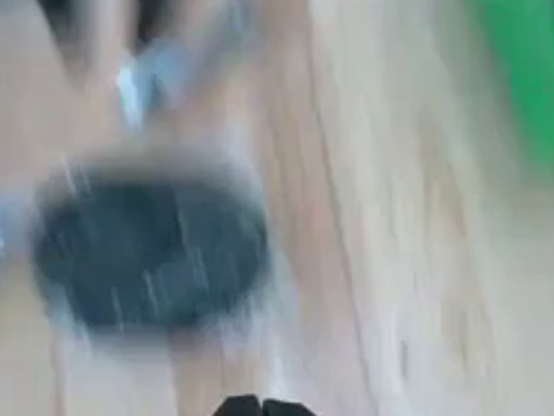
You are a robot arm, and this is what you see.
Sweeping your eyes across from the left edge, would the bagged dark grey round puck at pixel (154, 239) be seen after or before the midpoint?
Before

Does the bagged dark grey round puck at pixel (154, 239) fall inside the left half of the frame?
Yes

